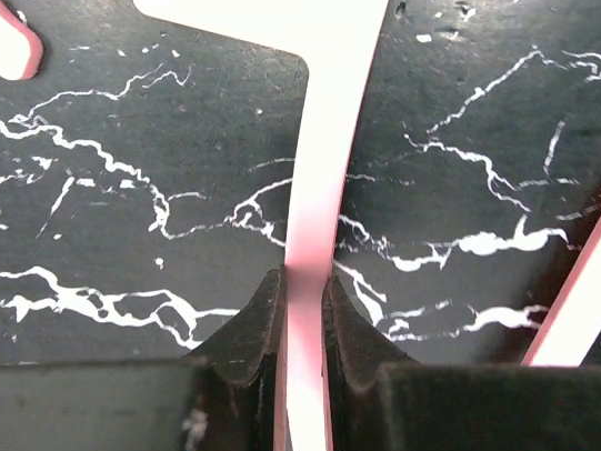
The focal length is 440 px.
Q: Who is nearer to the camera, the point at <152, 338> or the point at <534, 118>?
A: The point at <534, 118>.
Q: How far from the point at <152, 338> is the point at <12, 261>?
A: 6.2 centimetres.
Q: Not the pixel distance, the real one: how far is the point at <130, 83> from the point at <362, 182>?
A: 7.9 centimetres.
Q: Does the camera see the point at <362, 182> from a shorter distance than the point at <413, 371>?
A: No.
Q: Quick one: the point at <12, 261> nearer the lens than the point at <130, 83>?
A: No.
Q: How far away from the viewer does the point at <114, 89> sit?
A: 13.8 centimetres.
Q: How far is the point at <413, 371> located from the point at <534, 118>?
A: 12.0 centimetres.
